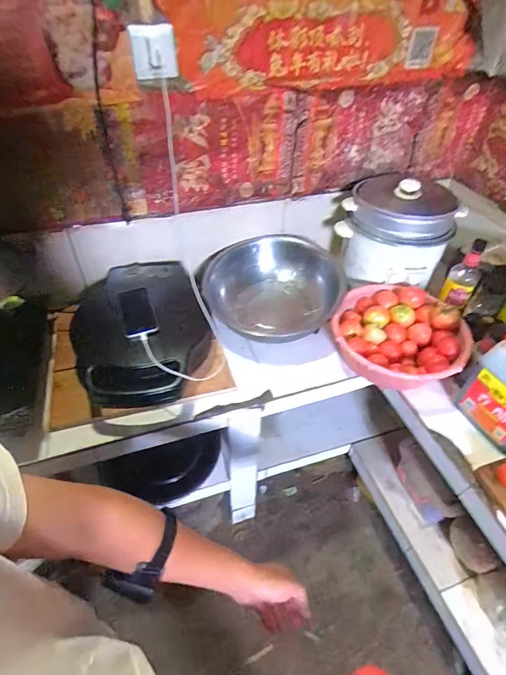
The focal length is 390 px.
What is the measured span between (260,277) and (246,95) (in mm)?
476

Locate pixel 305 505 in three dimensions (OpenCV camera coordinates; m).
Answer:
(0.199, 0.633, 1.453)

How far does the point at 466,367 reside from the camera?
90.1 centimetres

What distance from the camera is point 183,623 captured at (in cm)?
118.3

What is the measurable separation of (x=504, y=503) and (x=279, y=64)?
3.396 ft

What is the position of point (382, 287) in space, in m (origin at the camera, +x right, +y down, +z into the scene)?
(0.363, -0.139, 1.082)

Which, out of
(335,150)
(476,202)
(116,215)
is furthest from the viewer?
(476,202)

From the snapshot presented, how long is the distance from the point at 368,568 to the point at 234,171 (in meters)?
1.339

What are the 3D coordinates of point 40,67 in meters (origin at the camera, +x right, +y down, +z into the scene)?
(-0.389, -0.494, 0.709)

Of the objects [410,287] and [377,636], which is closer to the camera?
[410,287]

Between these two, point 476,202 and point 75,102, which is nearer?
point 75,102

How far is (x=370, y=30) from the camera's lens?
2.980 feet

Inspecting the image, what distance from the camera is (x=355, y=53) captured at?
3.043ft

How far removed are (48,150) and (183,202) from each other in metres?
0.324

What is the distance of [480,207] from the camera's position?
1.174 m

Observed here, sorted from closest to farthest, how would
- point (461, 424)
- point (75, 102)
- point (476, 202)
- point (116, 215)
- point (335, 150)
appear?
point (75, 102), point (461, 424), point (116, 215), point (335, 150), point (476, 202)

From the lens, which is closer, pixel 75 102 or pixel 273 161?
pixel 75 102

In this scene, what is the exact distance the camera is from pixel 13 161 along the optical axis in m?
0.806

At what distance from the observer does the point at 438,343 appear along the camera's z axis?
0.959 meters

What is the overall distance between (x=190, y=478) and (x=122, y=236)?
676 mm

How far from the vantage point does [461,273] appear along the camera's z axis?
99.5cm

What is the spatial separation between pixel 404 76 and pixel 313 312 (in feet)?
2.142

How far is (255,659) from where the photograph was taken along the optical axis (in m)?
1.155
